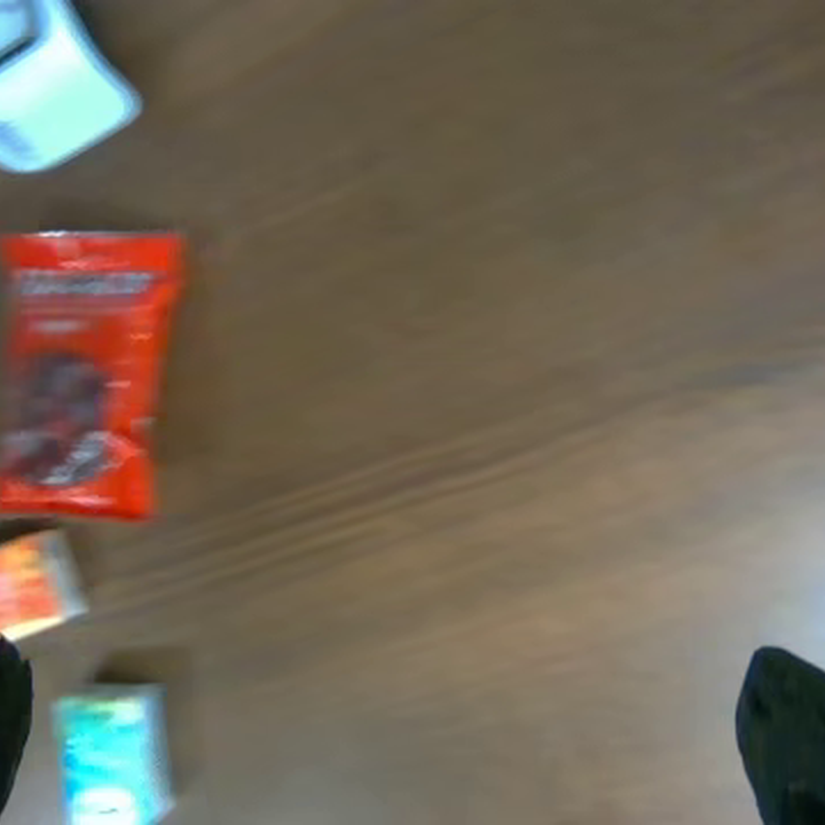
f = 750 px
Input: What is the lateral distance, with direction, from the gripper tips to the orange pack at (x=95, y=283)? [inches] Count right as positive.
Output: -6.5
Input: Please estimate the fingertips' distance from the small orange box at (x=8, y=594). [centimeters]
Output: 40.7
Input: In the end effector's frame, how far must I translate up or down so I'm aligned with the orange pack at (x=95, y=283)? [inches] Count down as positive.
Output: 1.5
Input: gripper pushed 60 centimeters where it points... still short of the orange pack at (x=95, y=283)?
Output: no
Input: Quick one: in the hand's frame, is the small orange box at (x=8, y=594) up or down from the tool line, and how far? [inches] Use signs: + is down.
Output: 8.1
